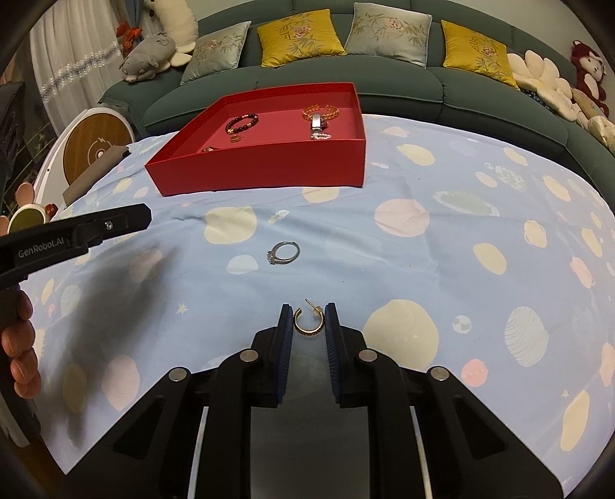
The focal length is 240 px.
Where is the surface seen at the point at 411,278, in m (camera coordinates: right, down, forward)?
(0.070, 0.020, 0.149)

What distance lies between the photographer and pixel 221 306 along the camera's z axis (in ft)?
0.500

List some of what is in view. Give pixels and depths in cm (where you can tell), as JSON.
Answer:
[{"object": "gold hoop earring", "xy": [308, 325]}, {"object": "red tray", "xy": [261, 175], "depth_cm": 21.5}, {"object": "silver ring", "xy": [283, 253]}]

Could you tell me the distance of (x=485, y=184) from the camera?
203 millimetres

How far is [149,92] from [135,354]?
1.426 meters

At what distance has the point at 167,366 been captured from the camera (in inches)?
4.92

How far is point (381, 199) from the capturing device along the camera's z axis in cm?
20.1

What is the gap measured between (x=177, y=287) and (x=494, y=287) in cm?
24.3

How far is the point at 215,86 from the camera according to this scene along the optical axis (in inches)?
31.62

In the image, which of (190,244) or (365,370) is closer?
(365,370)

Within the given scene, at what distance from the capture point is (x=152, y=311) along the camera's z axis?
153mm

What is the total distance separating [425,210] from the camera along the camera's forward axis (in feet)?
0.610

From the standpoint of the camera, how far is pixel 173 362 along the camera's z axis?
12.7 cm

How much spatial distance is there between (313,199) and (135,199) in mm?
254

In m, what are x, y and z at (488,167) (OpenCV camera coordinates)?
(0.228, -0.102, 0.221)

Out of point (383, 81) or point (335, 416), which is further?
point (383, 81)

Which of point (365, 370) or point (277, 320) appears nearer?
point (365, 370)
